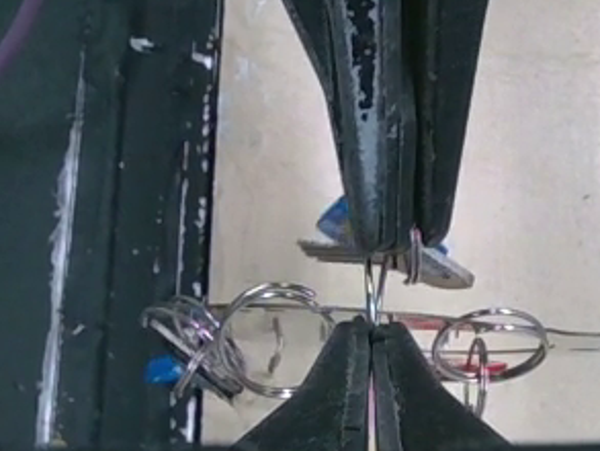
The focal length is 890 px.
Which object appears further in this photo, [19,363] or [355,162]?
[19,363]

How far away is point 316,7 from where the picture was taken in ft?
0.485

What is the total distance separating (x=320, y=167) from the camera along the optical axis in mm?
424

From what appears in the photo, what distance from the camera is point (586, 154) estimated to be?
0.426m

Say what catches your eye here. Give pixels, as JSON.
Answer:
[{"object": "blue-headed key", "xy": [431, 257]}, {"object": "keyring", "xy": [490, 314]}]

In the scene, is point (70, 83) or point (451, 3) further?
point (70, 83)

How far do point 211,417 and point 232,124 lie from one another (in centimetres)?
13.4

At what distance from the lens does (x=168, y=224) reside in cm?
41.6

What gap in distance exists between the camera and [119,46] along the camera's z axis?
1.416ft

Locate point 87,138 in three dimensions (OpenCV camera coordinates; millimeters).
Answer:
(-98, -41, 422)

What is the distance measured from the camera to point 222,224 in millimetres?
419

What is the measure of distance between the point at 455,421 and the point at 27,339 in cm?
33.4

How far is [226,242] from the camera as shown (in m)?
0.418

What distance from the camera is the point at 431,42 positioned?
0.119 m

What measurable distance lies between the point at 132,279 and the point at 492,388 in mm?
170

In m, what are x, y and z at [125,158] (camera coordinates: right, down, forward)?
(-0.080, -0.032, 0.421)

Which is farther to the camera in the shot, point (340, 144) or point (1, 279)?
point (1, 279)

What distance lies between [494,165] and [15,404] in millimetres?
240
